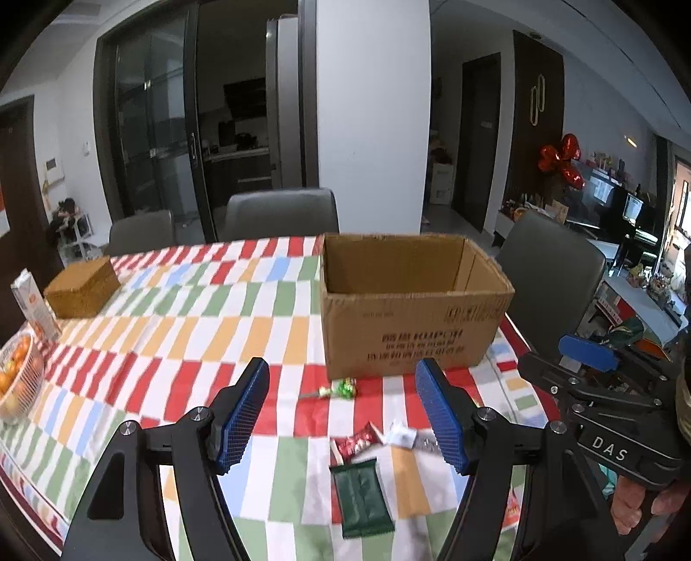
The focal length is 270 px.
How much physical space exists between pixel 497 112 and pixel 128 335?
10.175ft

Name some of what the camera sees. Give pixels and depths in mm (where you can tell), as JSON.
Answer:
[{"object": "carton", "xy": [35, 304]}, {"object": "white wrapper", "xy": [404, 436], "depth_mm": 268}, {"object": "open cardboard box", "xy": [410, 315], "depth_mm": 277}, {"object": "green candy", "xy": [341, 389], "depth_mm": 320}, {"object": "striped tablecloth", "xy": [182, 328], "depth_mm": 429}, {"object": "brown woven box", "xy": [82, 287]}]

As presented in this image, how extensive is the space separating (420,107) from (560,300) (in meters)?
1.138

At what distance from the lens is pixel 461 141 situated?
2.726 metres

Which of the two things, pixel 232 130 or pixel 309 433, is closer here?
pixel 309 433

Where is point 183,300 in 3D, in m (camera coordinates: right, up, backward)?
(-0.340, -0.014, -0.499)

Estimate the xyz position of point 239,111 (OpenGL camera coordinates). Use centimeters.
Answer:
(-136.7, 241.2, -271.6)

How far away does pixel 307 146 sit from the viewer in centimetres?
121.8

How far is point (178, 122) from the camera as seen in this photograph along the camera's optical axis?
3.702 feet

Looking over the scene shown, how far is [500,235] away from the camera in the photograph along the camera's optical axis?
2247mm

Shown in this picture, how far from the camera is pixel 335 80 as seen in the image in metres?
1.001

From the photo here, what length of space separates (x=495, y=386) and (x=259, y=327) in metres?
0.392

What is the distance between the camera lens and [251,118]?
2813 millimetres

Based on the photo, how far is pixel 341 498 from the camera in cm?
21.4

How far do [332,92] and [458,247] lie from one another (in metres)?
1.158

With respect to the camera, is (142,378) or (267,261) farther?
(267,261)

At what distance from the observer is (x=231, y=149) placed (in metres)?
3.030

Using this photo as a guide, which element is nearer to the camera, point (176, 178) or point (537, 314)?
point (537, 314)
